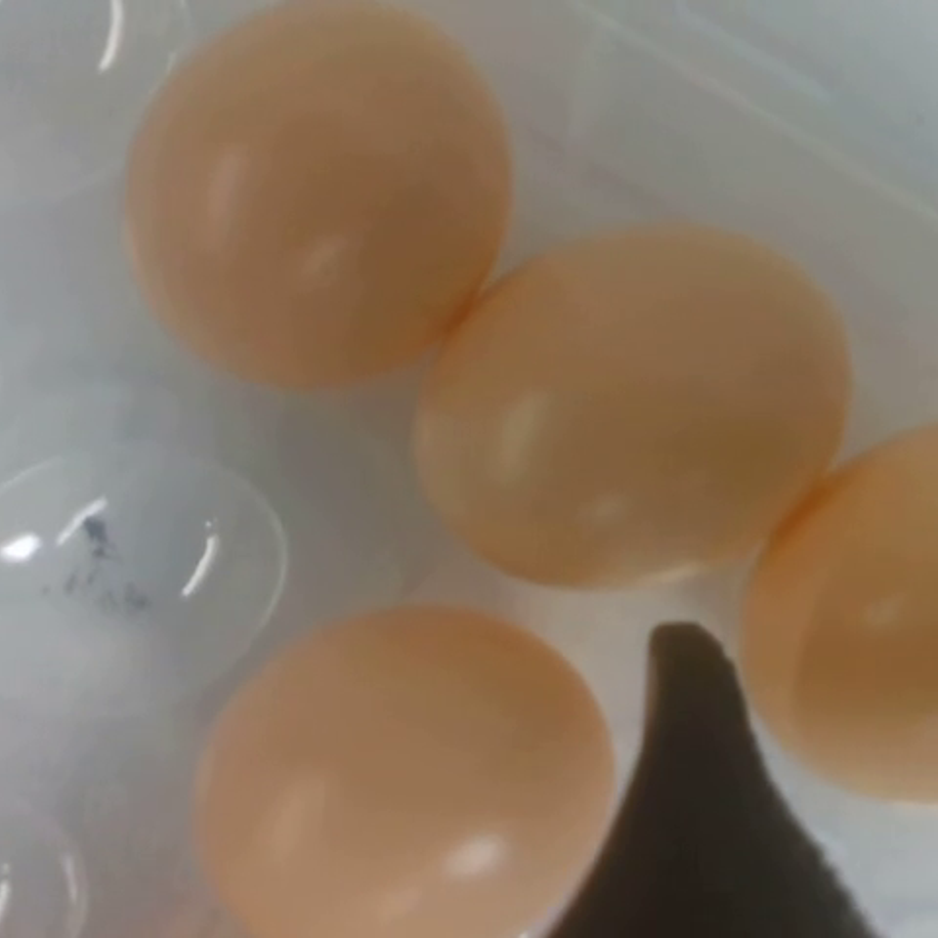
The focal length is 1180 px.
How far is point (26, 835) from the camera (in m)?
0.18
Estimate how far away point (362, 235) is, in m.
0.14
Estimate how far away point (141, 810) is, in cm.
17.7
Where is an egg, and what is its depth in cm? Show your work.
Pixel: (319, 184)
Edge pixels: (127, 193), (509, 193)
Span in the image = 509 - 127 = 382 px
Real span ≈ 4.8 cm
Distance = focal length · real span / span in the image = 1180 · 4.8 / 382 = 14.8 cm
